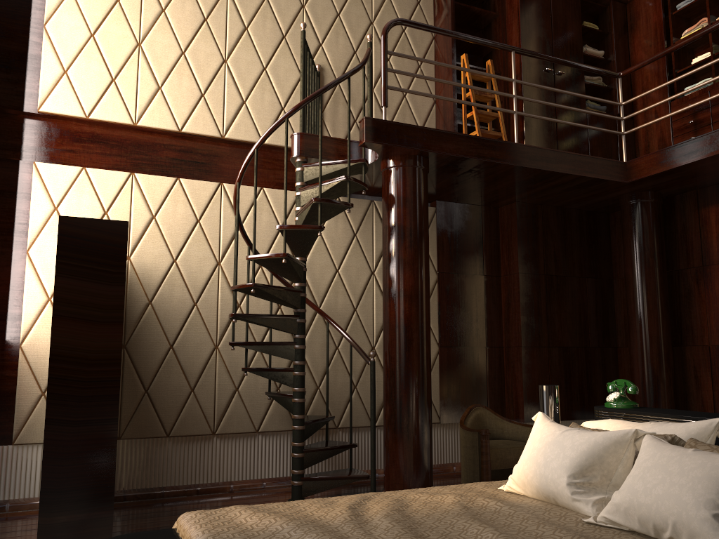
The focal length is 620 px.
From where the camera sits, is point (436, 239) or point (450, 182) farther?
point (436, 239)

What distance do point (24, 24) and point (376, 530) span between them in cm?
398

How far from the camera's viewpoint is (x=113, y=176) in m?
4.17

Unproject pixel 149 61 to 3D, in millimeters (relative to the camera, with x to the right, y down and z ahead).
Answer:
(-1479, -1464, 4379)

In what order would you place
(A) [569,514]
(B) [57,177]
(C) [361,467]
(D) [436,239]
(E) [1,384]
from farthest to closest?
(D) [436,239] → (C) [361,467] → (B) [57,177] → (E) [1,384] → (A) [569,514]

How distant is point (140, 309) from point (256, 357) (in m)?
0.85

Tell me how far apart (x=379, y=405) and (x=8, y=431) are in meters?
2.49

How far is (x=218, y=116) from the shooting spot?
4.54 metres

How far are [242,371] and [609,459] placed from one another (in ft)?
9.33

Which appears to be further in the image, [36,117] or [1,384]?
[36,117]

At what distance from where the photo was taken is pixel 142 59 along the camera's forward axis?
436cm

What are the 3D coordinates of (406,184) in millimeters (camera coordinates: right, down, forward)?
(307, -552, 4029)

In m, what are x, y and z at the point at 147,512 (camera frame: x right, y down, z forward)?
(-1.24, 1.42, 3.64)

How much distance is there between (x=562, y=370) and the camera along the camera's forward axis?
17.2 feet

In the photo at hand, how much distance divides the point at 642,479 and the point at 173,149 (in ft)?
12.2

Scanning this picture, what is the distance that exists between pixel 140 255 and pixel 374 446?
6.55ft

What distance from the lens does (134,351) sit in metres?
4.09

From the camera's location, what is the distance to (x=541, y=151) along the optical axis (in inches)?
173

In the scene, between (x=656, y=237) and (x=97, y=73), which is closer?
(x=97, y=73)

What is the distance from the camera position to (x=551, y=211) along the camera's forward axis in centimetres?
541

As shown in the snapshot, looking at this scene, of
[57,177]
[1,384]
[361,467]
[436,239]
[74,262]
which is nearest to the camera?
[74,262]

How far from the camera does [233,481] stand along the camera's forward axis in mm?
4257

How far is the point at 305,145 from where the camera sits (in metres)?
4.10
